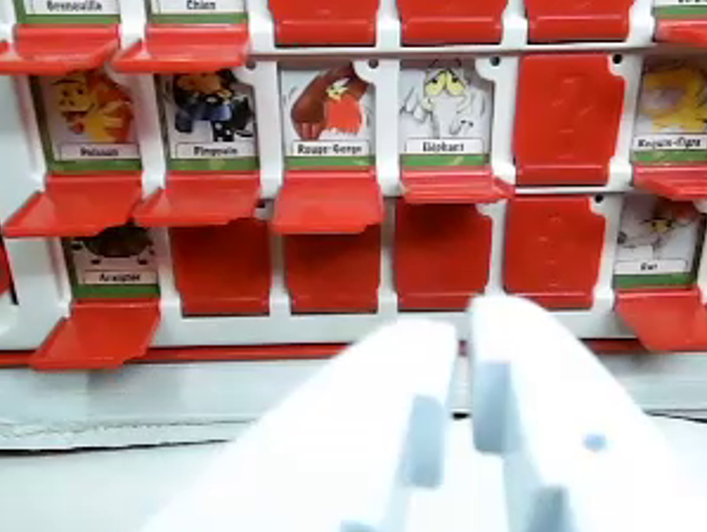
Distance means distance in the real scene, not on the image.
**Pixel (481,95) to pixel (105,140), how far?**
105 millimetres.

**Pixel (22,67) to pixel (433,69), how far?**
103 millimetres.

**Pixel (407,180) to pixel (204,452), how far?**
112 millimetres.

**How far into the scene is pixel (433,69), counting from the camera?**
220 millimetres.

